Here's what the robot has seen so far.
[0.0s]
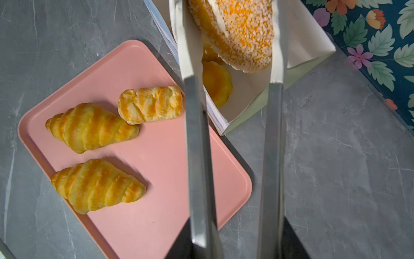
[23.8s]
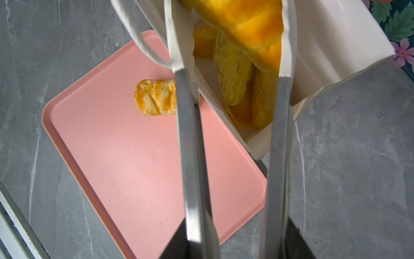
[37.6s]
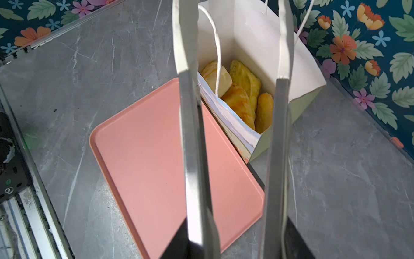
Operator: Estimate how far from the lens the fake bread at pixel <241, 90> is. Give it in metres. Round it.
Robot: 0.42 m.
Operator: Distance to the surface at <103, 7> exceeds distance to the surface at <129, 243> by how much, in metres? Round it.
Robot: 0.24 m.
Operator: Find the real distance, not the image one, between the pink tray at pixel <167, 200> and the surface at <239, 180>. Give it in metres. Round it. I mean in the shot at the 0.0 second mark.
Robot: 0.14 m.
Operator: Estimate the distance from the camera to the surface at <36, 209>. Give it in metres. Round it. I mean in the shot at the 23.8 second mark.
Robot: 0.43 m.
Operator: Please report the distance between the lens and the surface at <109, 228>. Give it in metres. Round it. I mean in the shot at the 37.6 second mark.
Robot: 0.49 m.
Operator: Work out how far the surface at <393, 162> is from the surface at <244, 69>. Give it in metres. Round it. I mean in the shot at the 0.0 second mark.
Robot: 0.50 m.
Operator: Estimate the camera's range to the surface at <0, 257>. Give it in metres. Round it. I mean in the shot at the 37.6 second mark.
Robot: 0.49 m.
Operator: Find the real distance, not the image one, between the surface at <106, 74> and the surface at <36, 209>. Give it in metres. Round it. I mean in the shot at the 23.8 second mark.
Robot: 0.26 m.
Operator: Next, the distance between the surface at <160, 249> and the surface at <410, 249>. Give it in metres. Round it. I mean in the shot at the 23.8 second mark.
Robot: 0.45 m.
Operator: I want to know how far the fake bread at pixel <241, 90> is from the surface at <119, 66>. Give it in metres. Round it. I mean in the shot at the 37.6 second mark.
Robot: 0.37 m.
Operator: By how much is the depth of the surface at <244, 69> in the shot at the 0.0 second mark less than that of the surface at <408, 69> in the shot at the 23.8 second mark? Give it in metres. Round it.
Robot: 0.24 m.
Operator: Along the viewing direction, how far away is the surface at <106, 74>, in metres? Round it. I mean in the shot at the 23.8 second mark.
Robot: 0.42 m.
